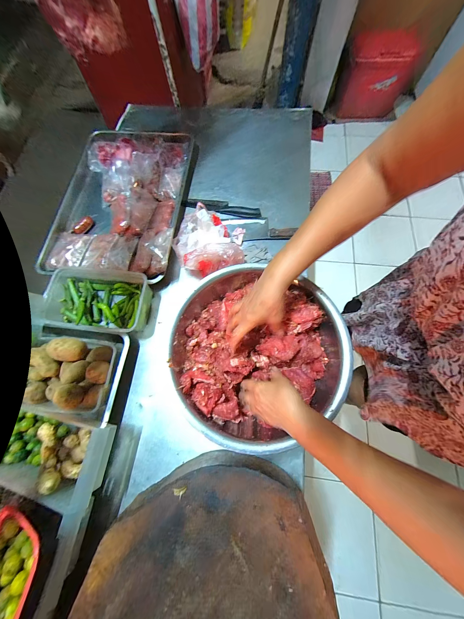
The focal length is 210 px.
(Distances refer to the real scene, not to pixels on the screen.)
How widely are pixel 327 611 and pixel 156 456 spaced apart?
0.379 meters

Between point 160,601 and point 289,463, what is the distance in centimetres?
29.9

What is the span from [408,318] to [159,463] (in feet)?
1.931

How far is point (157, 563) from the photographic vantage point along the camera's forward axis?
34.6 centimetres

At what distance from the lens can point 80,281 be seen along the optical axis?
1.958 feet

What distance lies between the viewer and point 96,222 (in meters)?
0.674

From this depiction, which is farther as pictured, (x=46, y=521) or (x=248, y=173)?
(x=248, y=173)

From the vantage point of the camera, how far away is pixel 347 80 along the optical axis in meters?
1.471

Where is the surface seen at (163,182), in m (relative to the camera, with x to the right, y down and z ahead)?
(-0.216, -0.400, 0.651)

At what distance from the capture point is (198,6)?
958mm

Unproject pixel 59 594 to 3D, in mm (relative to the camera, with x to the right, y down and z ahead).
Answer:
(-282, 466, 338)

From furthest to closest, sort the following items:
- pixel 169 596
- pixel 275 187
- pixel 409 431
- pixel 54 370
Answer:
pixel 275 187 → pixel 54 370 → pixel 409 431 → pixel 169 596

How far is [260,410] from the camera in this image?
1.240 ft

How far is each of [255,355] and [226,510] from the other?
0.927 feet

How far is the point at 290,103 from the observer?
52.80 inches

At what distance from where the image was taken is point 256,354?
48.6cm

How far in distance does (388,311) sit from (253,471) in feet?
1.312

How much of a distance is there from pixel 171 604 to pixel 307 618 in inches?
8.28

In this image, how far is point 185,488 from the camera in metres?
0.376

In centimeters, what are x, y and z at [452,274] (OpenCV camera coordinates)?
(21.6, -3.5, 20.3)

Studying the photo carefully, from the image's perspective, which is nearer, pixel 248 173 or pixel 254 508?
pixel 254 508

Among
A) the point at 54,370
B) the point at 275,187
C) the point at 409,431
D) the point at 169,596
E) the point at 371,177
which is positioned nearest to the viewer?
the point at 371,177

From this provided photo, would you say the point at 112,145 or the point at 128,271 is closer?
the point at 128,271
